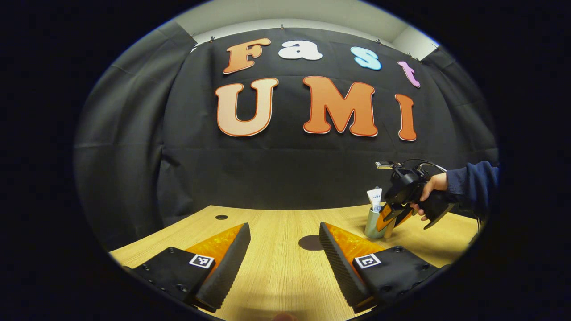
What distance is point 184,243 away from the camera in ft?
1.023

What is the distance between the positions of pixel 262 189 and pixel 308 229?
30.6cm

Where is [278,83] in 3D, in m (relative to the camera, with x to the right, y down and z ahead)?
(-0.039, -0.457, 0.602)

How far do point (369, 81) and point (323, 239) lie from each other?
0.882m

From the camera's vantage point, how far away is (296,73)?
59.4cm

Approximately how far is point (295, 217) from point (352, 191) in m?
0.321

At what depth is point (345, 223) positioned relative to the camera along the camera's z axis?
53.4cm

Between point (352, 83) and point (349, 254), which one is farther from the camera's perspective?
point (352, 83)

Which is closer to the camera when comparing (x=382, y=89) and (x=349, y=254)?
(x=349, y=254)

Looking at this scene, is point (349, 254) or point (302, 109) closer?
point (349, 254)

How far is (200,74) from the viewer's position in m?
0.569

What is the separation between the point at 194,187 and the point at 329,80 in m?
0.982

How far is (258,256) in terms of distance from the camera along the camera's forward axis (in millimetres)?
323

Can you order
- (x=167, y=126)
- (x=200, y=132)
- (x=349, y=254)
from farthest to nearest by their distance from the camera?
1. (x=200, y=132)
2. (x=167, y=126)
3. (x=349, y=254)

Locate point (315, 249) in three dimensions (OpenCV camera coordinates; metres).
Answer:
(0.090, 0.291, 0.355)

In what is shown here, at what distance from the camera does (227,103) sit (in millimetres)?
623

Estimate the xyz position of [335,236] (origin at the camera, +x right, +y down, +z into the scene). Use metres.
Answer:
(0.043, 0.072, 0.105)

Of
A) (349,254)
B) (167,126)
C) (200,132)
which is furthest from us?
(200,132)

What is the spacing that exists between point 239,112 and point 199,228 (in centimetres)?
61.8

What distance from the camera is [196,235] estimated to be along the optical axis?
381 millimetres

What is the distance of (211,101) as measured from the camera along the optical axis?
0.635 meters

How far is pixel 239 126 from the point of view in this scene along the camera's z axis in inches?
24.67

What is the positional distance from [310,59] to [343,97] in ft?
1.062
